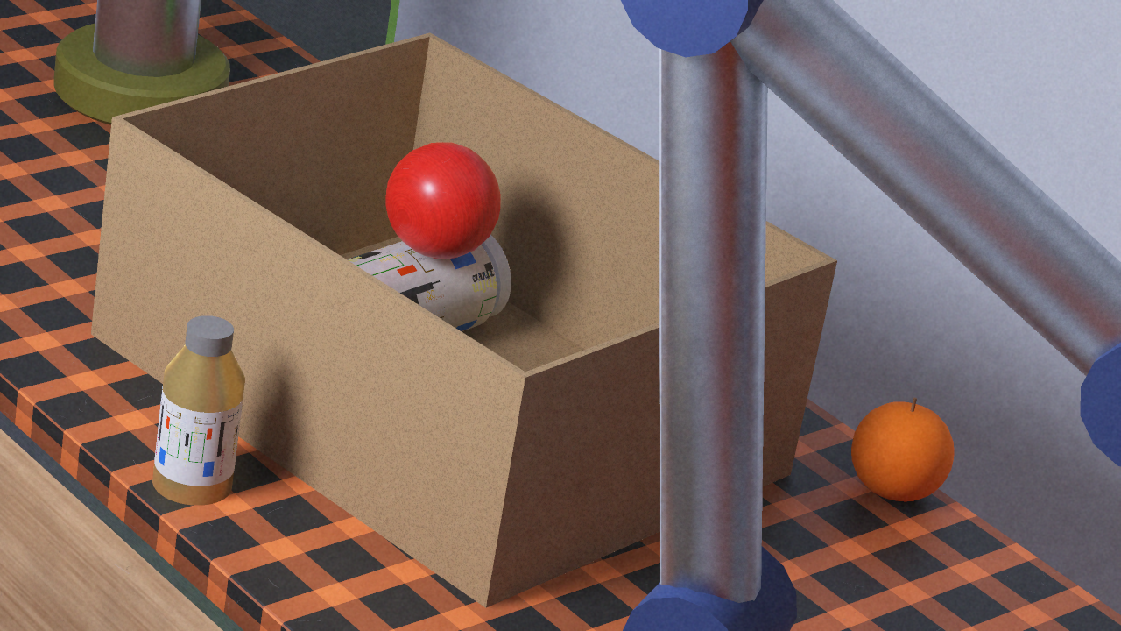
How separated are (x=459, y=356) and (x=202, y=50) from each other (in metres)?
0.707

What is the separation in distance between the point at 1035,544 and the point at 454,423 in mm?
802

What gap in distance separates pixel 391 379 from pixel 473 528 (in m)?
0.109

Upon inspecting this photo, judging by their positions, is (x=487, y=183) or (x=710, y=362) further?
(x=487, y=183)

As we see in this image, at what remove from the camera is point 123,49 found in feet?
8.515

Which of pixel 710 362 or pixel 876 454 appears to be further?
pixel 876 454

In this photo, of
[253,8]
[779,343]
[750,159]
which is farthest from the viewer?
[253,8]

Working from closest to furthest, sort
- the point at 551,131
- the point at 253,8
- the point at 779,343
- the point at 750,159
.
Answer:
the point at 750,159
the point at 779,343
the point at 551,131
the point at 253,8

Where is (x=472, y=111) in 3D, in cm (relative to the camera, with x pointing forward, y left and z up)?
(241.1, 6.5, 15.0)

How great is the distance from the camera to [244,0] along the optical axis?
192.29 inches

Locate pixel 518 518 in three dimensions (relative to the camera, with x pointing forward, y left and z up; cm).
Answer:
(206.3, 2.7, -12.7)

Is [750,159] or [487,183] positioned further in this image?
[487,183]

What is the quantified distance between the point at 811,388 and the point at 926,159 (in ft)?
3.808

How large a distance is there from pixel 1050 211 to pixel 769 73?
0.166 meters

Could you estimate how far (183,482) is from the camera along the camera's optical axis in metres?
2.126

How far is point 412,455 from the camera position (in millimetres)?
2094

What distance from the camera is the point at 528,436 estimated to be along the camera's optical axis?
2.031 meters

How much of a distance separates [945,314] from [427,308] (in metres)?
0.592

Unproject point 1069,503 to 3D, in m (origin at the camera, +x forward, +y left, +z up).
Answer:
(2.665, -0.413, -0.152)

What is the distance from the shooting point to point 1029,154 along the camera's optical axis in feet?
8.599

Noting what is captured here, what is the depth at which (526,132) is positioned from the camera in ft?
7.798

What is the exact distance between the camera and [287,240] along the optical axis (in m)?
2.128

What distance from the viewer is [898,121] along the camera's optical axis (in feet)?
5.653
